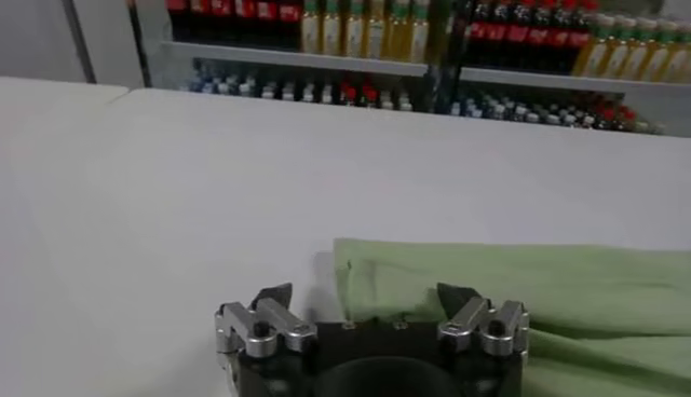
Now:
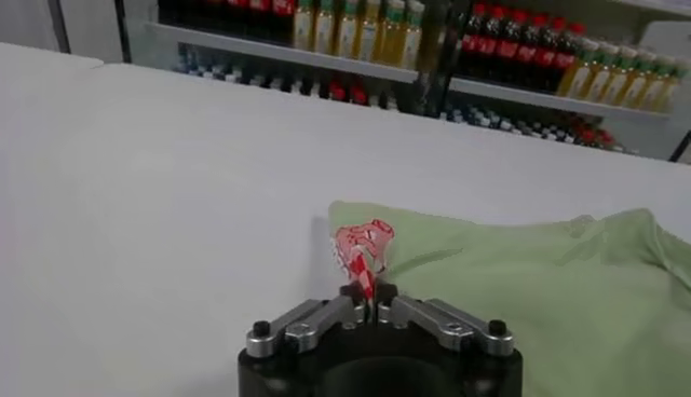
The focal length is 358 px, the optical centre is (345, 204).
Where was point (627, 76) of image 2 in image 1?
[648, 48]
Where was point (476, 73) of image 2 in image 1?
[487, 61]
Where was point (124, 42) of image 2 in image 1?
[143, 62]
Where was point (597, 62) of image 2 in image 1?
[614, 37]
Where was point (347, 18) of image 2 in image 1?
[353, 19]
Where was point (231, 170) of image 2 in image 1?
[253, 185]
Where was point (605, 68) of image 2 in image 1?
[622, 43]
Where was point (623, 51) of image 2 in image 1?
[641, 22]
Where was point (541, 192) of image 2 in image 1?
[552, 182]
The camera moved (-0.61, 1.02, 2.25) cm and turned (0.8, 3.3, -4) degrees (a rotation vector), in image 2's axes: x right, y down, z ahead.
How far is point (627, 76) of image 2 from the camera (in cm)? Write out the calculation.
Same point in image 1: (648, 48)
Lens distortion: small
Without the rotation = (648, 48) rotated by (-0.8, -3.3, 4) degrees = (622, 81)
Shift in x = 622 − 627 = -5 px, too small to triangulate
Depth by eye ≈ 124.6 cm
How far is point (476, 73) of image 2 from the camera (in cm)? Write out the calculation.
Same point in image 1: (487, 61)
Lens distortion: small
Without the rotation = (487, 61) rotated by (-0.8, -3.3, 4) degrees = (472, 79)
Shift in y = 79 − 73 = 6 px, too small to triangulate
Depth by eye ≈ 124.3 cm
